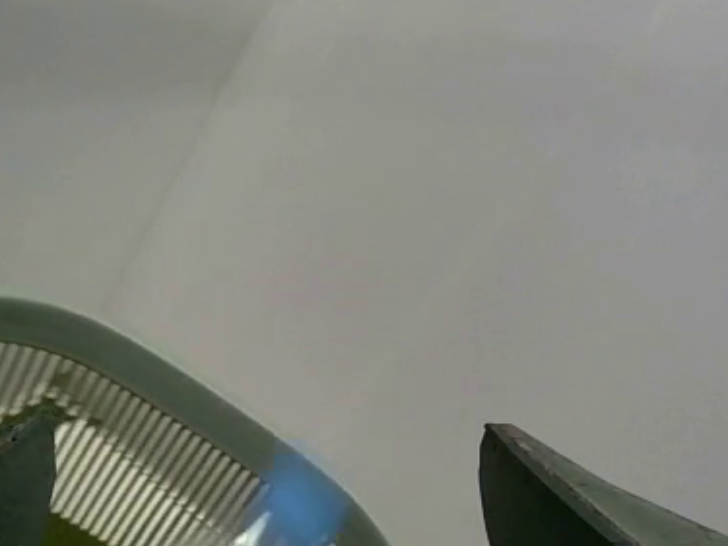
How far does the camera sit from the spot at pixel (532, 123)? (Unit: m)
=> 0.579 m
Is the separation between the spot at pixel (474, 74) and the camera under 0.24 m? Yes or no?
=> no
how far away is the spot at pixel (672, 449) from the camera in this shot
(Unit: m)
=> 0.598 m
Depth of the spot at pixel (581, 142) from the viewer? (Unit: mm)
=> 572 mm
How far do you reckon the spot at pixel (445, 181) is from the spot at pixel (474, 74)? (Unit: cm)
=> 7.9 cm
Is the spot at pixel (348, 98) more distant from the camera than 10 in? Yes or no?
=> yes
